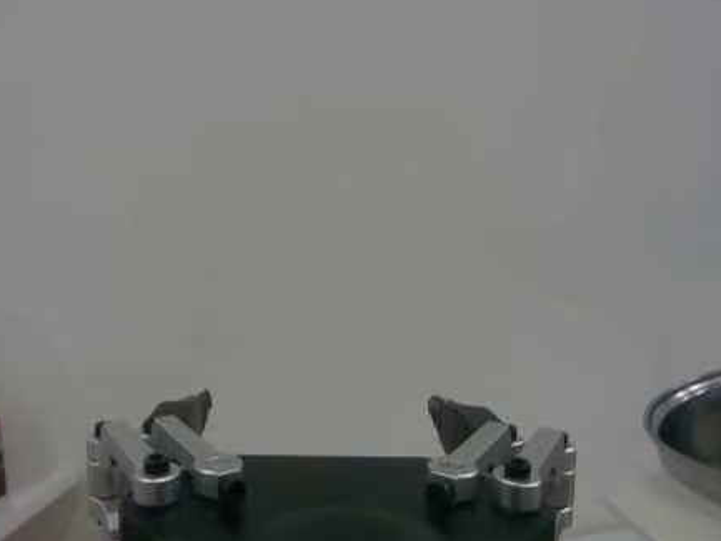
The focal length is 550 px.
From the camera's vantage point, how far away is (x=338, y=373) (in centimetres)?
68.8

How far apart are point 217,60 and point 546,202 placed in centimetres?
44.7

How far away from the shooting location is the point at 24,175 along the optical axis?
689 mm

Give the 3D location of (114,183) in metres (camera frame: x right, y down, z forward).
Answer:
(-0.324, -0.114, 0.689)

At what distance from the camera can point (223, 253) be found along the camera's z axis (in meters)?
0.689

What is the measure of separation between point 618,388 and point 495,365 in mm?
146

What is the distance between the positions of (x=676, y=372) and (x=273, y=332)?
1.592 ft

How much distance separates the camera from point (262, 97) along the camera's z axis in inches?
27.17

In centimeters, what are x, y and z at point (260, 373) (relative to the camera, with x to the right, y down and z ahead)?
(-12.8, 13.1, 68.8)

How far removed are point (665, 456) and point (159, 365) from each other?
21.95 inches

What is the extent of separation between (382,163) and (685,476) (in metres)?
0.464

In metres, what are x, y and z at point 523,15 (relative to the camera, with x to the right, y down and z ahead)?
(0.196, -0.309, 0.694)

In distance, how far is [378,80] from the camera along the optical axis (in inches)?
27.22

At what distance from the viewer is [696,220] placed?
69.1 centimetres

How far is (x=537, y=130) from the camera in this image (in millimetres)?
693

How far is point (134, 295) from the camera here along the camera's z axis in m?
0.688

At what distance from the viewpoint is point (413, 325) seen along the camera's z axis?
0.689 meters

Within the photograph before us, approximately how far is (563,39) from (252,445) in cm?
63.0
